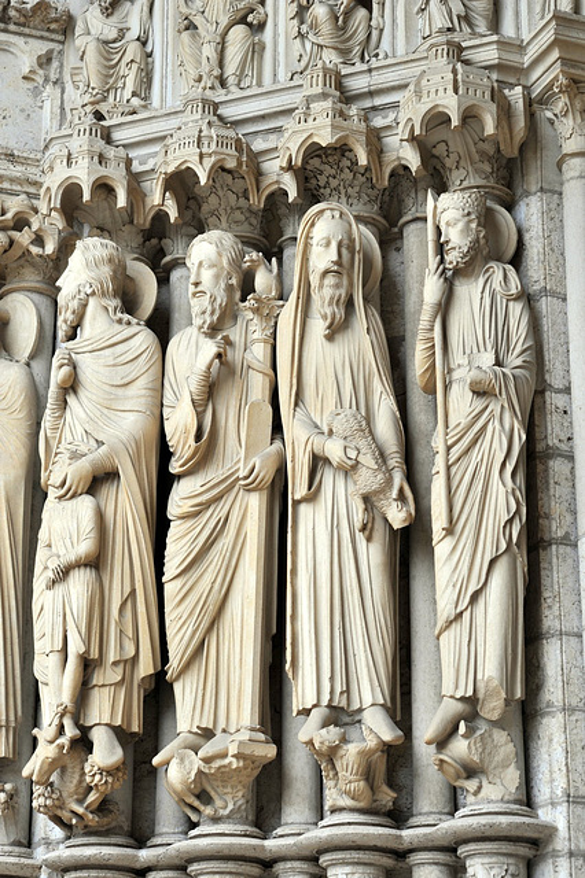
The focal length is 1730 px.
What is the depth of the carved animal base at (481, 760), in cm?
563.3
